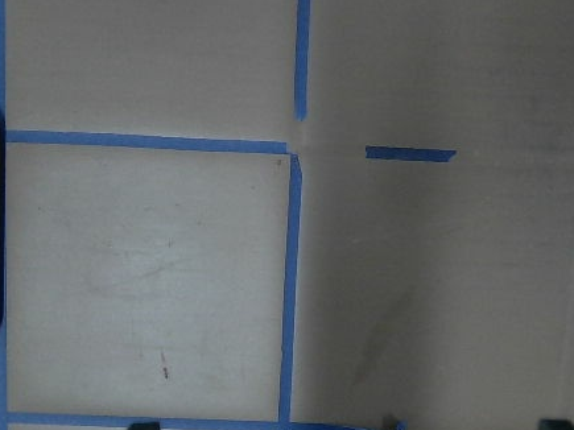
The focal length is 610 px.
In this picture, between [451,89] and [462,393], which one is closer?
[451,89]

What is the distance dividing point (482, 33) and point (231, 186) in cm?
23.9

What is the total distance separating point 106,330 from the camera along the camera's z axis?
0.52 meters

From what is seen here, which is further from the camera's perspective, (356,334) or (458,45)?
(356,334)

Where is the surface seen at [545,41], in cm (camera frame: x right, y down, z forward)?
(21.0, -14.1, 48.7)

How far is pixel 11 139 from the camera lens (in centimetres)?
50.3

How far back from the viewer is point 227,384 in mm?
528

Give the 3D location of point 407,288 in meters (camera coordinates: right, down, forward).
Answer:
(0.102, 0.062, 0.515)

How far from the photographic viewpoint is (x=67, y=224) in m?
0.51

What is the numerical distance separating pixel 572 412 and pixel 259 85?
0.39 metres

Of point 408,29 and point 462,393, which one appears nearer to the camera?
point 408,29

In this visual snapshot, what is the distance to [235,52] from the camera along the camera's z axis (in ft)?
1.61

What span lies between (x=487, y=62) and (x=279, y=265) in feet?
0.79

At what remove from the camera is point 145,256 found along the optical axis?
1.688 feet

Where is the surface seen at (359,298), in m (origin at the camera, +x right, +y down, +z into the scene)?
(0.062, 0.071, 0.517)

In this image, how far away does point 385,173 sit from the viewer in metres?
0.50

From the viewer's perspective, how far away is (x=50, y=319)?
0.52 metres

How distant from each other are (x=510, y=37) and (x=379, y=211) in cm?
17.6

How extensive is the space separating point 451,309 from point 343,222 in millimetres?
120

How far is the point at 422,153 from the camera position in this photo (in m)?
0.50

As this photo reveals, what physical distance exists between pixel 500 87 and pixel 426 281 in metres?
0.17
